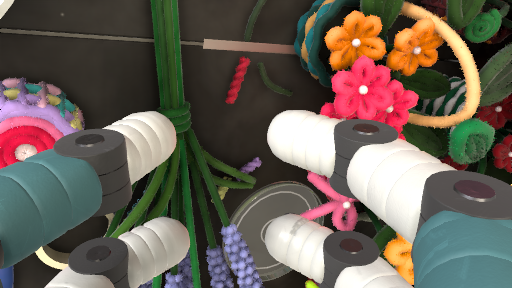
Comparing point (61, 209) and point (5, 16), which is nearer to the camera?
point (61, 209)

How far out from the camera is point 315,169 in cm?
11.6

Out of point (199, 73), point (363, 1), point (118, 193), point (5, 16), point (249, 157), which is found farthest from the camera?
point (249, 157)

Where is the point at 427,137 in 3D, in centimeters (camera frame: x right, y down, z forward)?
(10.7, -0.4, 26.6)

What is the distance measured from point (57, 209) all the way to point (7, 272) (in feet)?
0.624

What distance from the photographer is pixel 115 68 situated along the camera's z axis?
23.1cm

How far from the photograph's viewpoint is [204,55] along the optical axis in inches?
9.90

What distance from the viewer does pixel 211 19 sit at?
0.245 meters

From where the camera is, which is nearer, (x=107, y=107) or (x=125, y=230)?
(x=125, y=230)

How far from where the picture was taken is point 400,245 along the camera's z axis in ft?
0.719

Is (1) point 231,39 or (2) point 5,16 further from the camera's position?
(1) point 231,39

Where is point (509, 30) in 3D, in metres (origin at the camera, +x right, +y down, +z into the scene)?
(0.173, -0.077, 0.292)

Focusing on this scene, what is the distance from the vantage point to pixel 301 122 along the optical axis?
0.386 feet

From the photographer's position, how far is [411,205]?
0.086m

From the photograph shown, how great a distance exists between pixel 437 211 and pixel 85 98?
0.656 ft

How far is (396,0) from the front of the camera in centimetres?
22.8

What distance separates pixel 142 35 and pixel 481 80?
7.46 inches

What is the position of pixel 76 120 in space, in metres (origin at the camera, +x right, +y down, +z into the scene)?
(-0.089, -0.012, 0.213)

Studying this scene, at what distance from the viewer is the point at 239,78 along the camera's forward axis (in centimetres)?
26.2

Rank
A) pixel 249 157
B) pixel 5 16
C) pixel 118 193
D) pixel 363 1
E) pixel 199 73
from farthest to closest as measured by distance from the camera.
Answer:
pixel 249 157 > pixel 199 73 > pixel 363 1 > pixel 5 16 > pixel 118 193

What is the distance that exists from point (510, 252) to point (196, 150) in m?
0.196

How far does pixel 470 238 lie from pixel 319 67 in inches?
7.82

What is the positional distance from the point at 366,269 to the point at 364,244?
0.011 metres
